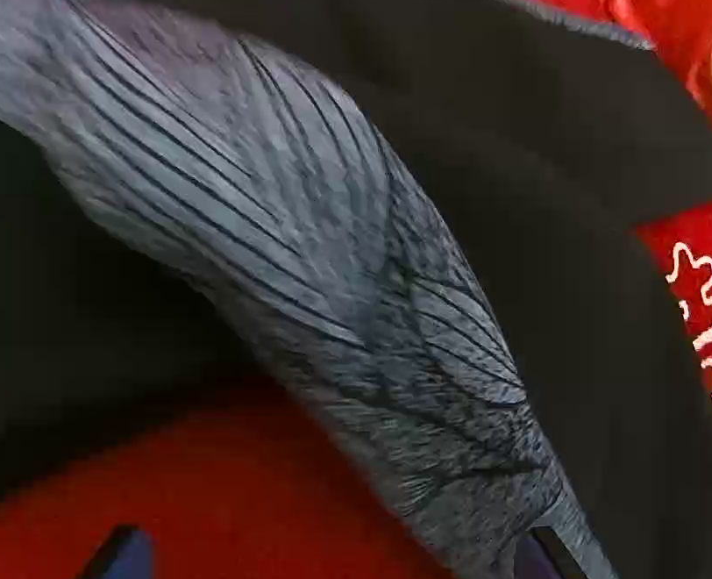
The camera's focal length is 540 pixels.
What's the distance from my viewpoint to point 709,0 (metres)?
0.287
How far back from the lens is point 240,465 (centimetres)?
14.1
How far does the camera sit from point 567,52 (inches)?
10.1
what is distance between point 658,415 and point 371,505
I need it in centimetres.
12.4
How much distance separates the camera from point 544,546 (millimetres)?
94
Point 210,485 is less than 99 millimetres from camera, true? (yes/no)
no
